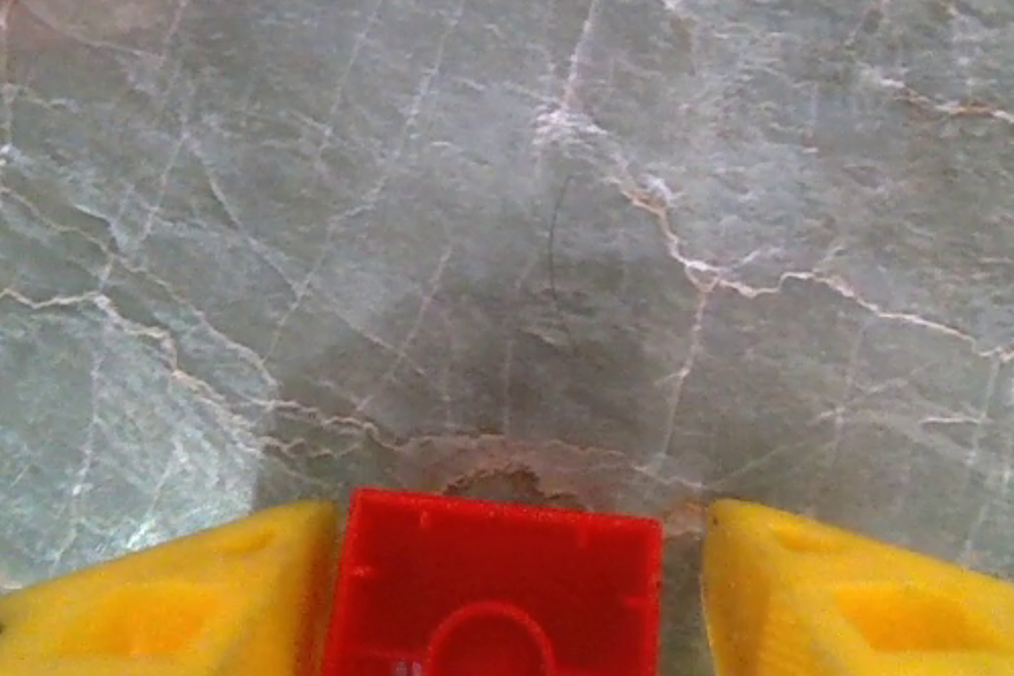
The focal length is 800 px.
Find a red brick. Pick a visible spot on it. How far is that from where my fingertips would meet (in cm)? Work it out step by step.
Where the fingertips would meet: at (523, 539), depth ≈ 9.3 cm
Red brick: at (482, 640), depth ≈ 7.3 cm
Ahead = object depth - fingertip depth = 7.3 - 9.3 = -2.0 cm
Right of the fingertips ≈ -0.4 cm
Down from the fingertips ≈ 0.2 cm
Straight-line distance = sqrt(ahead^2 + right^2 + down^2) = sqrt((-2.0)^2 + (-0.4)^2 + 0.2^2) = 2.0 cm
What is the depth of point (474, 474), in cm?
9.6
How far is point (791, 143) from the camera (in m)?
0.097
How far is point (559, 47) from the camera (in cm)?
9.9
